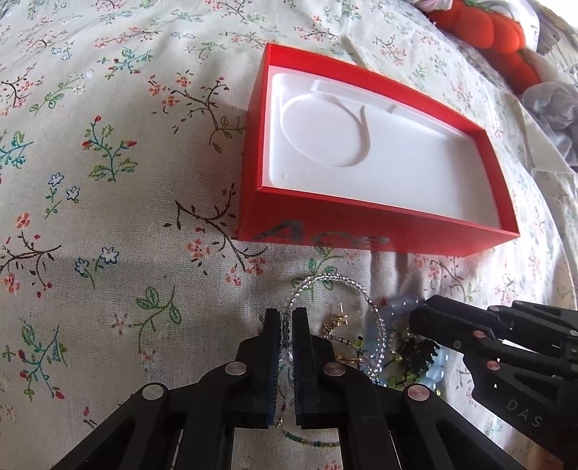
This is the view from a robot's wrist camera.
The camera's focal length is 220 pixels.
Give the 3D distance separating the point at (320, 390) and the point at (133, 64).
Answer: 22.5 cm.
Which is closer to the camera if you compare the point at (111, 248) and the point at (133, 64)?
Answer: The point at (111, 248).
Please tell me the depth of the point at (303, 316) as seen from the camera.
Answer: 11.1 cm.
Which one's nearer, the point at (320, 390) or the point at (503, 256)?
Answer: The point at (320, 390).
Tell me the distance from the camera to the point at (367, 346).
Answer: 14.0 cm.
